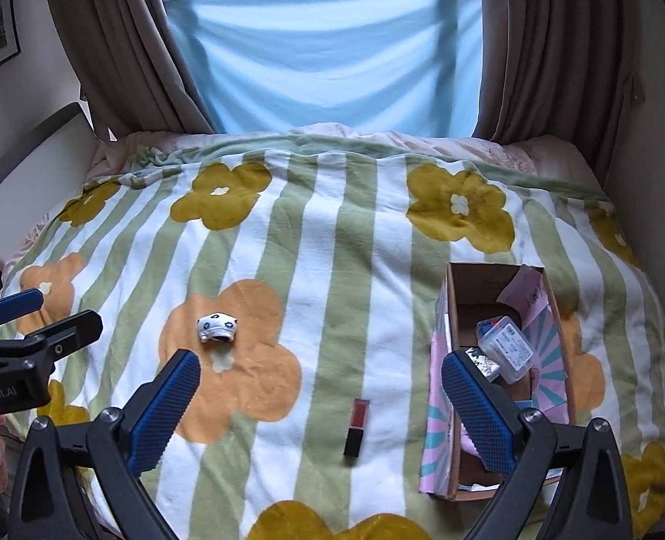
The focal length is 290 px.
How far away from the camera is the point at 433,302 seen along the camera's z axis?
0.460m

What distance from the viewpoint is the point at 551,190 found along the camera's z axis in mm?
593

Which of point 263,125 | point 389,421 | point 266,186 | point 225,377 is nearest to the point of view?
point 389,421

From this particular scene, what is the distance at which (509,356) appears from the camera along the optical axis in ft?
1.095

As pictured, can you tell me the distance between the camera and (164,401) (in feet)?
0.256

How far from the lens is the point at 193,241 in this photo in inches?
21.94

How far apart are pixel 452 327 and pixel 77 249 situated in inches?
34.88

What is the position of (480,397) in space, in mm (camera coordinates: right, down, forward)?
(50, 42, 80)

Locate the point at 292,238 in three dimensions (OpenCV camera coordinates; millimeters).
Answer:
(-76, -59, 545)

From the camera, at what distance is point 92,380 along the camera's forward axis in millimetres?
378

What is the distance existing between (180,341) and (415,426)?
0.393 m

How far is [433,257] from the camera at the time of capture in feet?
1.573

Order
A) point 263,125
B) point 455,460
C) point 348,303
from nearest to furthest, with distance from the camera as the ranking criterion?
point 455,460
point 348,303
point 263,125

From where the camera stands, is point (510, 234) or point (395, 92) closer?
point (510, 234)

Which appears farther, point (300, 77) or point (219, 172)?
point (300, 77)

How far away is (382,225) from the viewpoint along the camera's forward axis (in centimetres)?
52.1

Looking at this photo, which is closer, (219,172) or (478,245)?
(478,245)

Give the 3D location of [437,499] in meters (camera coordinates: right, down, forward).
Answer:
(0.133, 0.280, 0.255)

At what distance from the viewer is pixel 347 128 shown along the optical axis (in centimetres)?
74.2

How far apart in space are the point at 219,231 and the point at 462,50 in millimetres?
876

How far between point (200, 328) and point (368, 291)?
0.932ft

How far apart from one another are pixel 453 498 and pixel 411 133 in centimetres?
103.6

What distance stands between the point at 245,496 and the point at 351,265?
0.407 metres
